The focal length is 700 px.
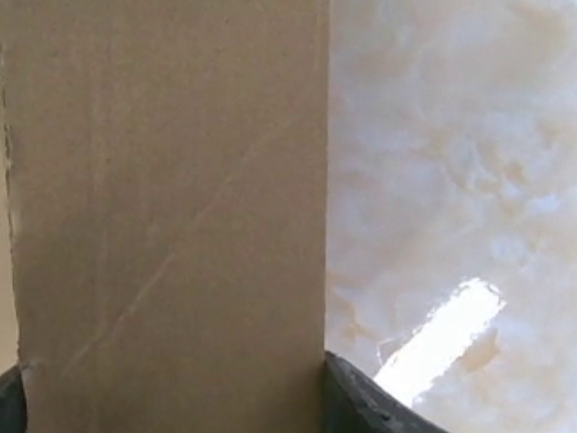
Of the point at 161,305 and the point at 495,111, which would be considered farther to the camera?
the point at 495,111

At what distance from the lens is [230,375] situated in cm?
11.9

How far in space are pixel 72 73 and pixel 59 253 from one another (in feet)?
0.092

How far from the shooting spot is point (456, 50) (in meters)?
0.288

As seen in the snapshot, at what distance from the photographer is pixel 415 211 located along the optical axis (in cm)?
29.6

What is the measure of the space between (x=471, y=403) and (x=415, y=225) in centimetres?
8.1

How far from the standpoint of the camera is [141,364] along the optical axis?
4.49 inches

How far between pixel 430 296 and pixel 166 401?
0.200 m

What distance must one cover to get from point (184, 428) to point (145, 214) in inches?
1.47

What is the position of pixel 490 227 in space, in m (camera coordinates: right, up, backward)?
(0.081, -0.005, -0.295)

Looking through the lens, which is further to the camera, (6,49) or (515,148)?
(515,148)

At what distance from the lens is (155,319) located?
0.376 ft

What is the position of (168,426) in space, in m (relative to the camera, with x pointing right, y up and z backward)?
(-0.020, -0.036, -0.116)

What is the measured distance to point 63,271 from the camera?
0.355 feet

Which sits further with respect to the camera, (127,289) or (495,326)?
(495,326)

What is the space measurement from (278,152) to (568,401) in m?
0.235

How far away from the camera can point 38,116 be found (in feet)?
0.344

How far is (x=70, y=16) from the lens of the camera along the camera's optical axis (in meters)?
0.107

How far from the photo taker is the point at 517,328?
11.76 inches

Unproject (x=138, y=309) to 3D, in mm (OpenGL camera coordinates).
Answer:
(-25, -15, -113)

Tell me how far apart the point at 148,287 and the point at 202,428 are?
26 mm
